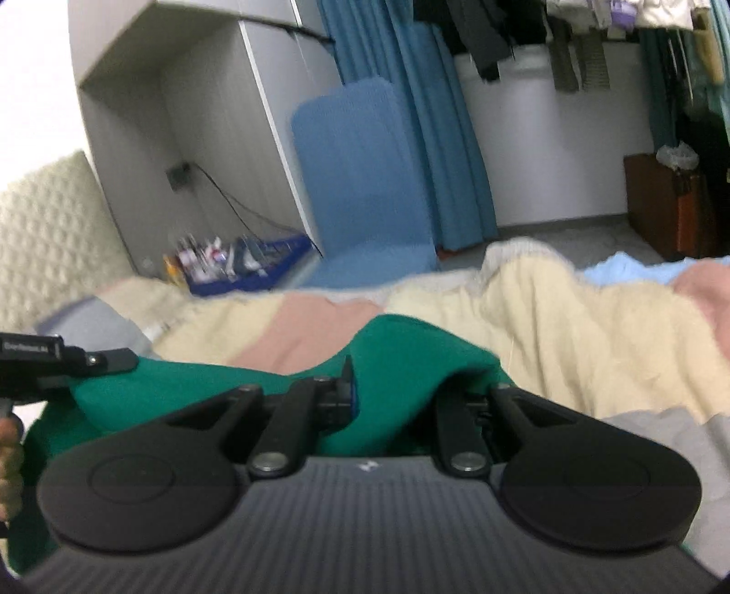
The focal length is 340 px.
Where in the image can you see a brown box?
[662,206]

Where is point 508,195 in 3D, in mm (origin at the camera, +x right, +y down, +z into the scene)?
(766, -496, 1729)

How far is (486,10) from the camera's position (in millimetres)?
603

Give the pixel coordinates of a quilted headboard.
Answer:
(41, 229)

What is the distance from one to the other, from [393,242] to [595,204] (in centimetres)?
138.4

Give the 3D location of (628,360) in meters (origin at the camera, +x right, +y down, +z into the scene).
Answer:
(0.193, 0.056, 0.194)

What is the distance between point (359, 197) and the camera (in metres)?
1.002

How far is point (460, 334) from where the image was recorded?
1.039 ft

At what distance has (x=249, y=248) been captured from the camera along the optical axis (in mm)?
1079

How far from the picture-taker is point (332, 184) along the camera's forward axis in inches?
39.86

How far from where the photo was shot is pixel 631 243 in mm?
1351

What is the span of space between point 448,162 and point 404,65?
1.801 feet

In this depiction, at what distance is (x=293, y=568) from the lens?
1.27 inches

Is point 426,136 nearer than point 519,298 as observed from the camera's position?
No

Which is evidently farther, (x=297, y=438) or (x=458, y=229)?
(x=458, y=229)

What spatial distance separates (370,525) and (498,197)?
6.315ft

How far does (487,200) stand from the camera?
5.528 feet

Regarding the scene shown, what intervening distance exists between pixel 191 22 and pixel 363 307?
1.009m

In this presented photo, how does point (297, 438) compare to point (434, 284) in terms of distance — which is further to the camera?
point (434, 284)
